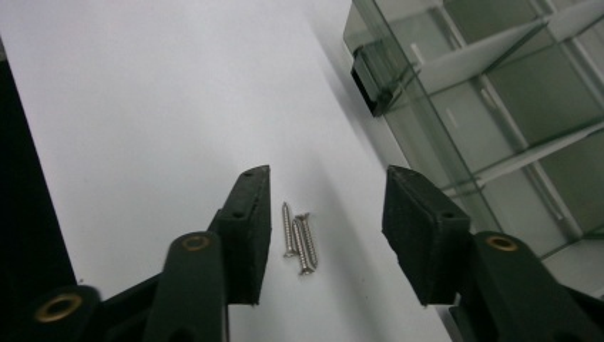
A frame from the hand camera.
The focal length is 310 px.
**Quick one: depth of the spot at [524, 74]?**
0.142 m

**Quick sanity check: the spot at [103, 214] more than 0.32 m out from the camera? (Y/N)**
N

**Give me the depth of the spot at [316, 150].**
0.151 m

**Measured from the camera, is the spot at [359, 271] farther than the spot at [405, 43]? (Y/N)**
N

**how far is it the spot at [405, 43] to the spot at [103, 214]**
0.172 m

